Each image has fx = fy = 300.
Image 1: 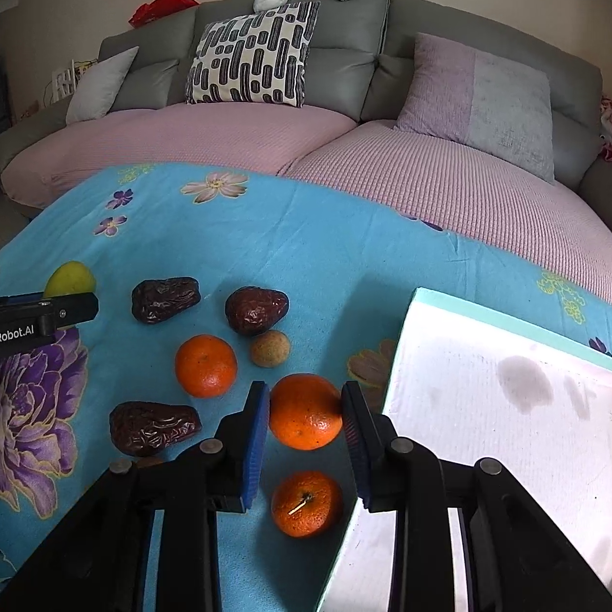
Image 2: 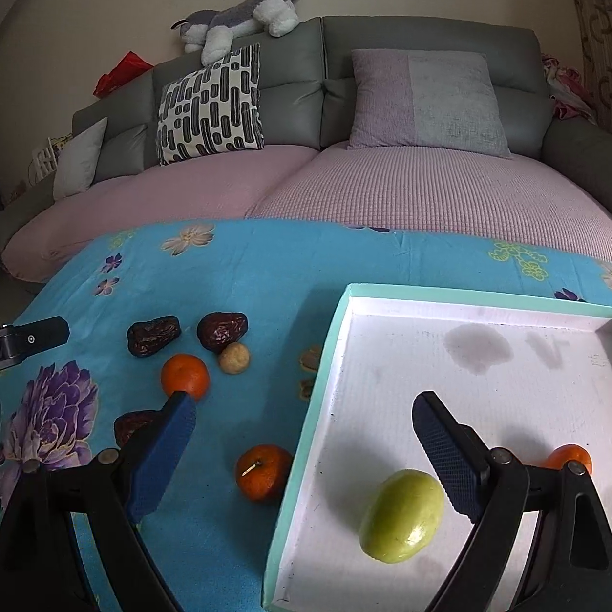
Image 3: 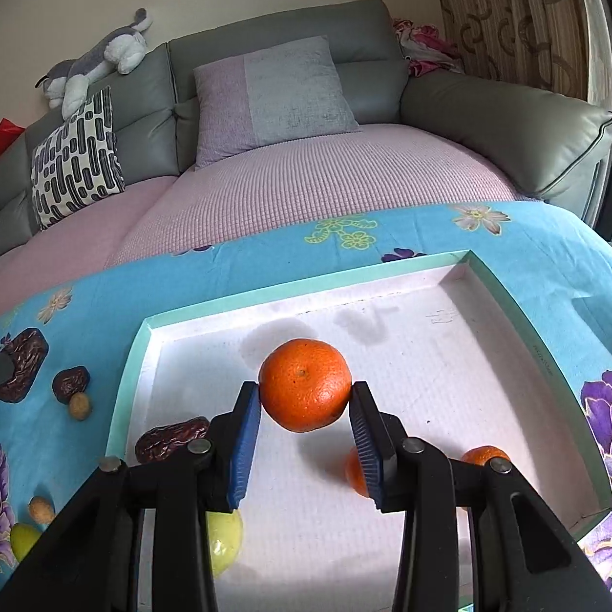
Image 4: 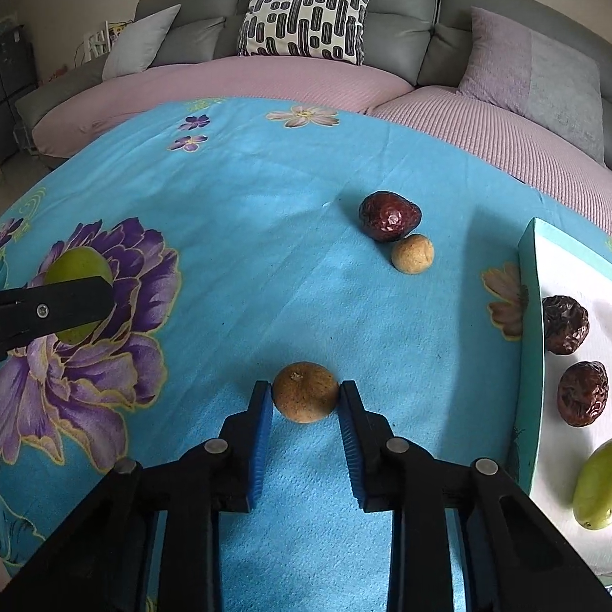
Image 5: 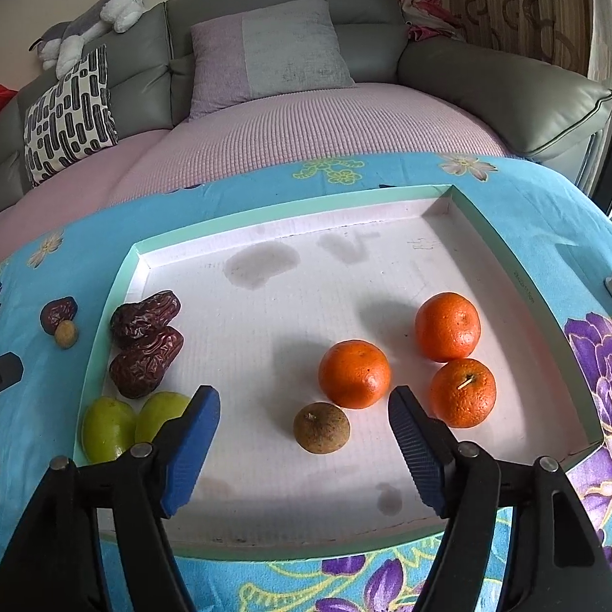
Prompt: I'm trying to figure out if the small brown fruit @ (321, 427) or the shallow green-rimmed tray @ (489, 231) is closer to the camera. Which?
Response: That's the small brown fruit.

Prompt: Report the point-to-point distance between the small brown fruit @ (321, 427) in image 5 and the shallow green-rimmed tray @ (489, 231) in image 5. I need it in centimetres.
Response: The distance is about 18.0 cm.

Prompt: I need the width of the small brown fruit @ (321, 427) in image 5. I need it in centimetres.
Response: Somewhere near 2.6 cm.

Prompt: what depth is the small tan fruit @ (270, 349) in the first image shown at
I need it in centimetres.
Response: It's about 18.1 cm away.

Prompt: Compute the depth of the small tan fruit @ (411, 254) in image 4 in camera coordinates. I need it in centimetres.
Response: That's 15.8 cm.

